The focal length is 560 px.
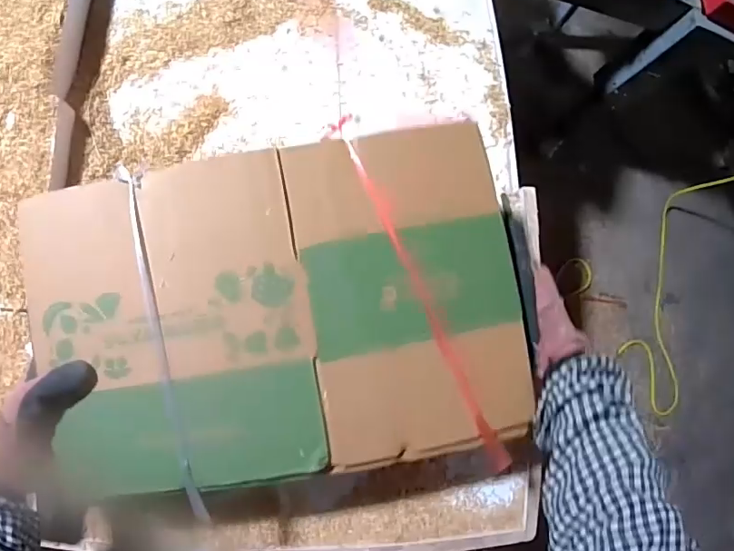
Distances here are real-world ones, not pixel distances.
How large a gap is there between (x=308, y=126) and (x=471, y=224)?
246 millimetres

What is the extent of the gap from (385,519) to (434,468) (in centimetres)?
7.9

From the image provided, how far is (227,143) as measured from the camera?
593 millimetres

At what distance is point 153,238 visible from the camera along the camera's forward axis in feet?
1.44

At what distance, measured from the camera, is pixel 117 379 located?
0.42 m

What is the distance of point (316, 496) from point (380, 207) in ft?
1.05

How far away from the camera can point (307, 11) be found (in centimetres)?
62.7

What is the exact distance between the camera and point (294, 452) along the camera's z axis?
43.6 centimetres

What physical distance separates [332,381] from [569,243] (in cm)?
112.9

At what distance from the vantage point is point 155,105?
58.9 cm

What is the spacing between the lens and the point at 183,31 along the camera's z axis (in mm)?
601

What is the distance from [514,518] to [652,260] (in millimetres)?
1073

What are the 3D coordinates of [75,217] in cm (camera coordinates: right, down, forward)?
(-24.7, -5.0, 42.7)

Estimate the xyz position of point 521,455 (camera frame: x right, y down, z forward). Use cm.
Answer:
(18.5, 20.9, 61.4)

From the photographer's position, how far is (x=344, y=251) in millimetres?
451

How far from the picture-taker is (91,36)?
22.95 inches

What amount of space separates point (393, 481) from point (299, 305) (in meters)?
0.26

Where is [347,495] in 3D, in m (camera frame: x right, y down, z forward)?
(-0.017, 0.240, 0.577)
